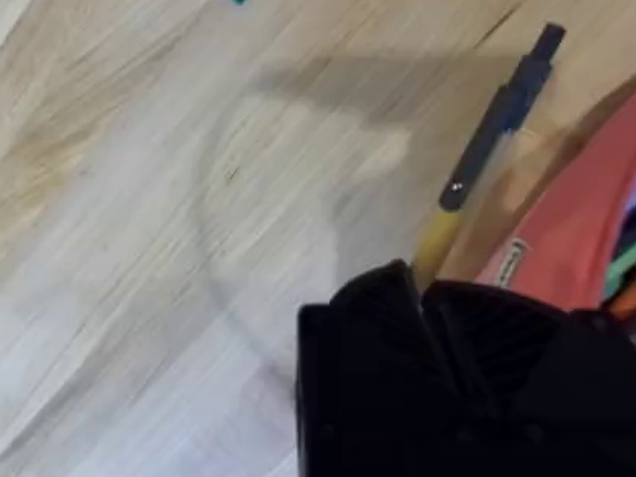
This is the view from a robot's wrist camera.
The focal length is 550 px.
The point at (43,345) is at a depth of 384 mm.
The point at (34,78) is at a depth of 361 mm.
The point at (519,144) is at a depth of 330 mm.
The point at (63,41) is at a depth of 356 mm.
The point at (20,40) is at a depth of 359 mm.
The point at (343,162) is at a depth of 343 mm.
